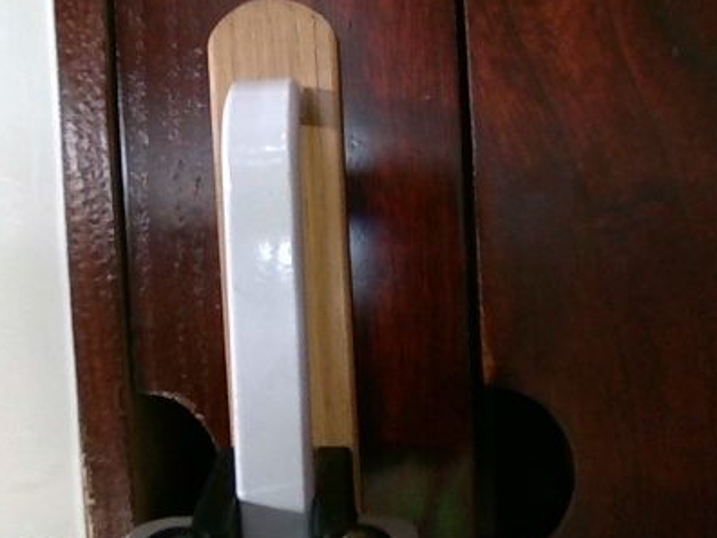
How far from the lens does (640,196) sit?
15.5 cm

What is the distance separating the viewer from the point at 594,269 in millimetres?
158

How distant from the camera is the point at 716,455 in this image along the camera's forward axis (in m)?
0.161

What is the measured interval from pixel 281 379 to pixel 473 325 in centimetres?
4.9

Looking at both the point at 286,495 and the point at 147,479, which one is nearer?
the point at 286,495

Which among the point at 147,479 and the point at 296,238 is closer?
the point at 296,238

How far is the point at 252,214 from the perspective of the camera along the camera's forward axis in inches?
5.12

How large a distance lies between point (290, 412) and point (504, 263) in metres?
0.059

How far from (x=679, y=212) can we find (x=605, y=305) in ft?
0.084

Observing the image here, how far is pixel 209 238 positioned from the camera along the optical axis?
162mm

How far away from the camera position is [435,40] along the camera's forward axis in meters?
0.154

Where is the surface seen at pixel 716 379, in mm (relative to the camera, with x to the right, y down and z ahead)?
(79, 24, 159)

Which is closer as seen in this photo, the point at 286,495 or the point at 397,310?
the point at 286,495

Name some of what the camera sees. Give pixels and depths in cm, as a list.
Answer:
- pale wood strip [328,252]: 15.2 cm
- bar [272,326]: 13.2 cm

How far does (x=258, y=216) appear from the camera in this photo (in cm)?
13.0

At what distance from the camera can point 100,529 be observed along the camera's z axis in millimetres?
172

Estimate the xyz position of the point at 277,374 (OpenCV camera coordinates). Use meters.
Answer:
(-0.015, 0.020, 0.133)

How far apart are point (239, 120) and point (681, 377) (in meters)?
0.111
